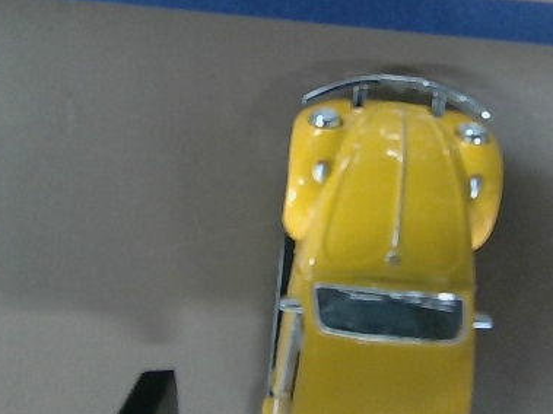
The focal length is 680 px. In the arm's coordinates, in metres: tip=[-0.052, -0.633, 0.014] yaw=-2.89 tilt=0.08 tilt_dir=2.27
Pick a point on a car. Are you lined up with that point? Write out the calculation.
Car: pixel (394, 185)
Going straight down, the gripper lands at: (387, 383)
Gap right in the image ~ 0.001 m
Gap up in the image ~ 0.050 m
Image right, in the arm's axes = (cos(yaw), sin(yaw)) = (cos(-2.89), sin(-2.89)) = (-0.969, -0.249)
Image up, in the arm's axes = (-sin(yaw), cos(yaw)) = (0.249, -0.969)
Move = gap right * image right + gap up * image up = 0.001 * (-0.969, -0.249) + 0.050 * (0.249, -0.969) = (0.011, -0.049) m
Goal = tip + move = (-0.052, -0.633) + (0.011, -0.049) = (-0.041, -0.682) m
Length of the move = sqrt(0.011**2 + (-0.049)**2) = 0.050 m
Lined up (within 0.02 m)? 0.050 >= 0.02, so no
